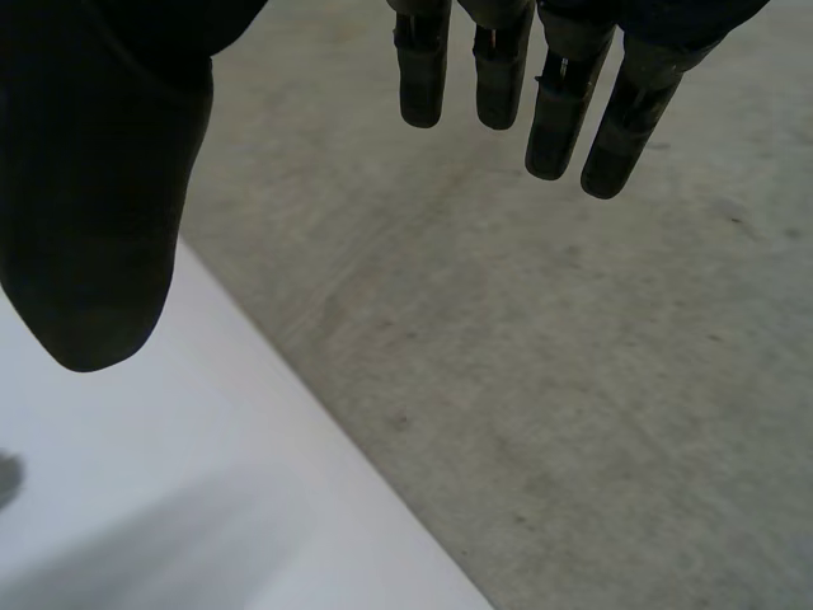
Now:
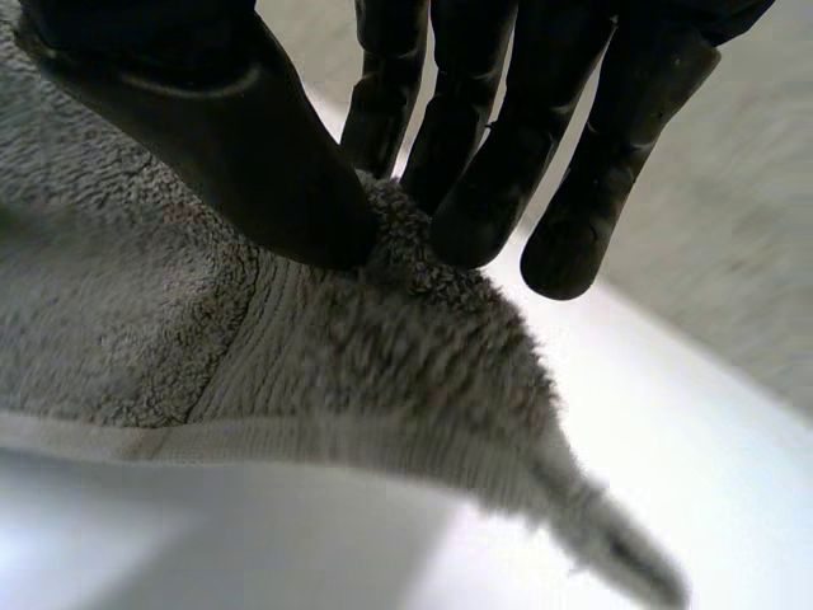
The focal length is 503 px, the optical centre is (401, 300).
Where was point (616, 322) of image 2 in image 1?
[402, 567]
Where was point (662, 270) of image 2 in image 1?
[460, 508]
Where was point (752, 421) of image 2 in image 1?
out of view
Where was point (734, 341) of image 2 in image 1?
[508, 590]
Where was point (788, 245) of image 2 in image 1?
[559, 514]
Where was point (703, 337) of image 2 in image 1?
[483, 580]
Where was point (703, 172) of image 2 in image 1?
[506, 431]
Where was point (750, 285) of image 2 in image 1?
[527, 541]
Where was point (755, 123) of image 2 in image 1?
[549, 404]
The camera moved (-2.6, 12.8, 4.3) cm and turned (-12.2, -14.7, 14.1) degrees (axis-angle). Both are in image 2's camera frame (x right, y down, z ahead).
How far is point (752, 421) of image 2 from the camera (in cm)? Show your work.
Same point in image 1: out of view, so can't triangulate
Depth ≈ 47.8 cm
